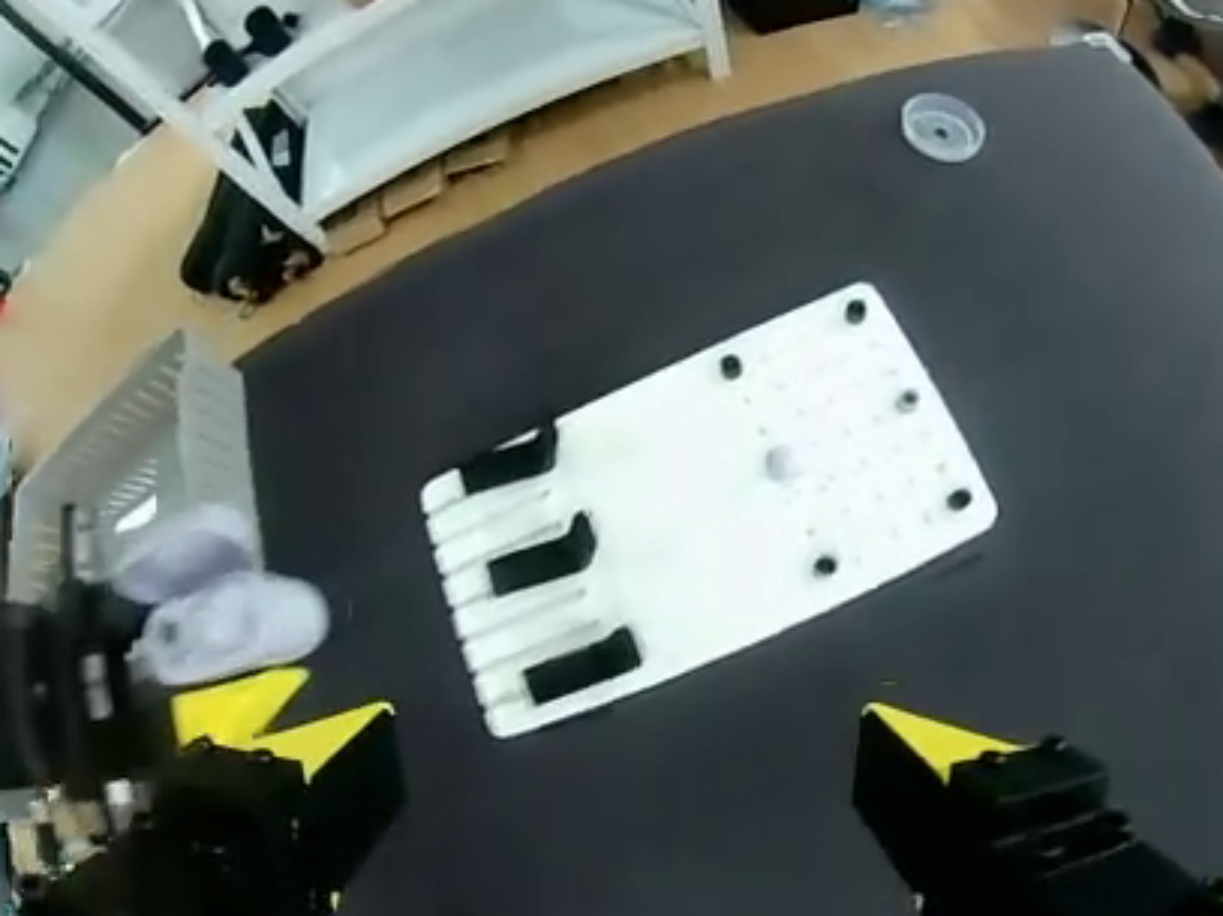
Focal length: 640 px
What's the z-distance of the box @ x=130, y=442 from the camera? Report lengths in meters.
0.443

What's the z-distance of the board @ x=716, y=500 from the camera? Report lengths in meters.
0.336

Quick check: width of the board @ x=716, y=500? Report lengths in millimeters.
159

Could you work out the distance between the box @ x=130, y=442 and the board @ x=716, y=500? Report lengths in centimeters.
52.8

